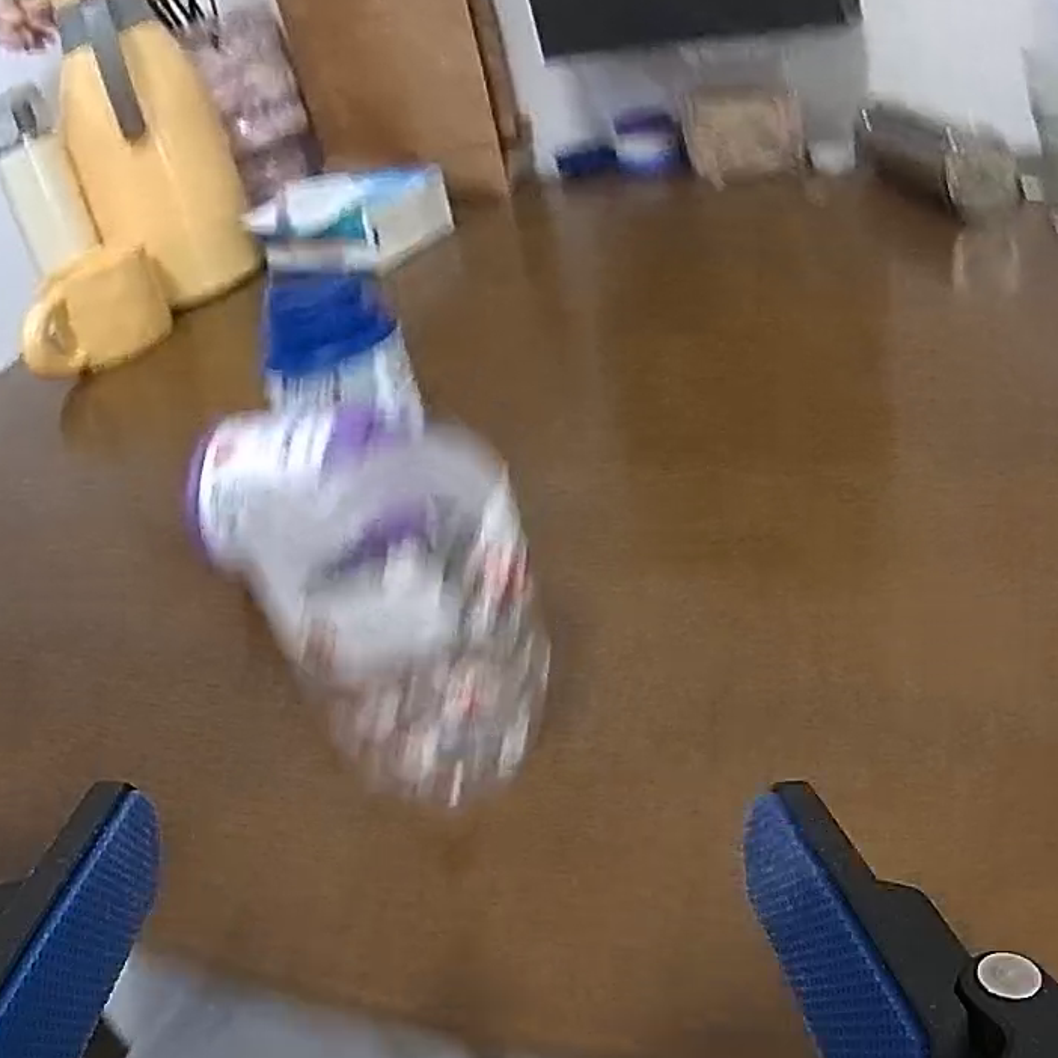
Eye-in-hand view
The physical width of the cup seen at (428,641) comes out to 7.0 centimetres.
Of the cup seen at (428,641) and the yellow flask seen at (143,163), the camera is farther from the yellow flask.
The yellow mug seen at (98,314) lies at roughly 66.3 centimetres from the camera.
